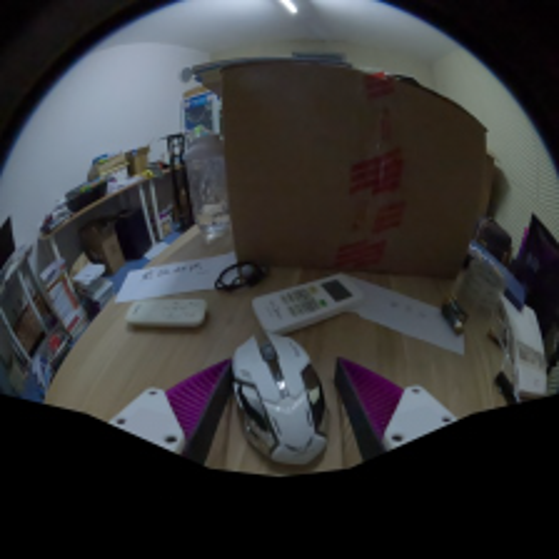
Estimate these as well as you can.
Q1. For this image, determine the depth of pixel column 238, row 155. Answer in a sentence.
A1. Looking through the camera, pixel column 238, row 155 is about 24.4 cm away.

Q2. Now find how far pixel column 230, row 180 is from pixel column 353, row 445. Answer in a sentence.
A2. Between pixel column 353, row 445 and pixel column 230, row 180, the distance is 32.5 cm.

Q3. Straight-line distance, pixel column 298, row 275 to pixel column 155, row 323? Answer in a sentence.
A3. A string stretched from pixel column 298, row 275 to pixel column 155, row 323 would measure 20.9 cm.

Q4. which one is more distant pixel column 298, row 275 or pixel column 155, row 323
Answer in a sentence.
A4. Given pixel column 298, row 275 and pixel column 155, row 323, the farther one from the lens is pixel column 298, row 275.

